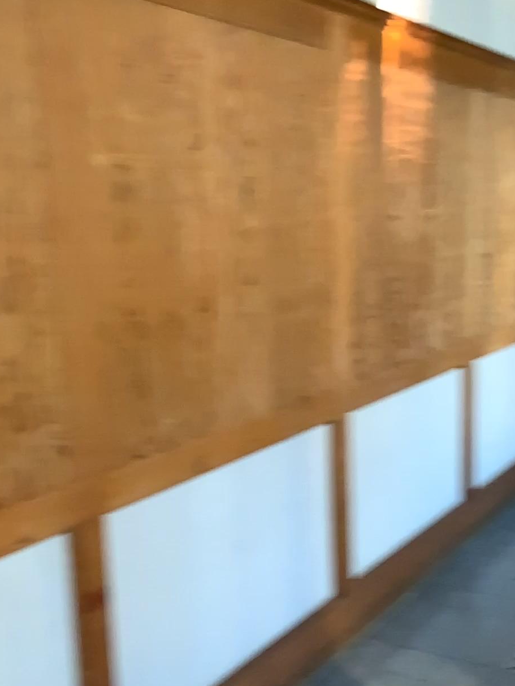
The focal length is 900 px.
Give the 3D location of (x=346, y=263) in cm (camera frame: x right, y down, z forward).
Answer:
(31, -28, 317)

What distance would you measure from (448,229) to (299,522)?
158cm

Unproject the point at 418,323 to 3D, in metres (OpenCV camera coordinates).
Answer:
(0.67, -0.08, 3.75)

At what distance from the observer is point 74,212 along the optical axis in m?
2.05

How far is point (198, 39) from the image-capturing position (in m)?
2.42

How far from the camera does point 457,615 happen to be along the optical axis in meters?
3.47

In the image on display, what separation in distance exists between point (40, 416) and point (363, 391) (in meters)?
1.62

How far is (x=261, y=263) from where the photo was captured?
2728 millimetres

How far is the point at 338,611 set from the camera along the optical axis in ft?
10.7

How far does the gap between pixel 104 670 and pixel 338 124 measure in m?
1.89

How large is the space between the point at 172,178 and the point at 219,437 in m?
0.75

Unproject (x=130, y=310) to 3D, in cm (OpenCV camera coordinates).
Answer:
(-31, -8, 224)

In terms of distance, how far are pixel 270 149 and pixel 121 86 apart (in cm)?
67

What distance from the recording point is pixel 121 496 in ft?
7.40

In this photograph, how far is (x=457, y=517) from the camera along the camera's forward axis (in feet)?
13.9

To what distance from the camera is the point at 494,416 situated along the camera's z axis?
4.66m

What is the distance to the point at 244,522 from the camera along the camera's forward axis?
109 inches
